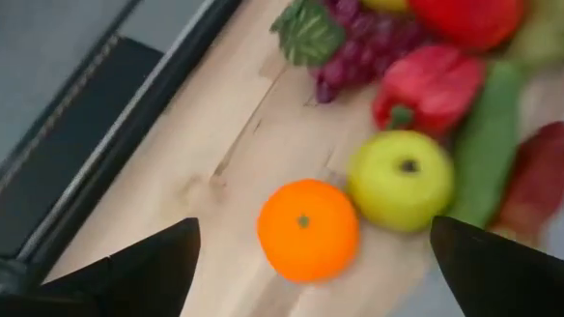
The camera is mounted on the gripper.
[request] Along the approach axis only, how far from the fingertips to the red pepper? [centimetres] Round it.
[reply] About 14cm.
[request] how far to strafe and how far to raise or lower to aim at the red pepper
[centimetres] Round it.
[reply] 9cm to the right, 4cm up.
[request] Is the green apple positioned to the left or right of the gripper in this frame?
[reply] Right.
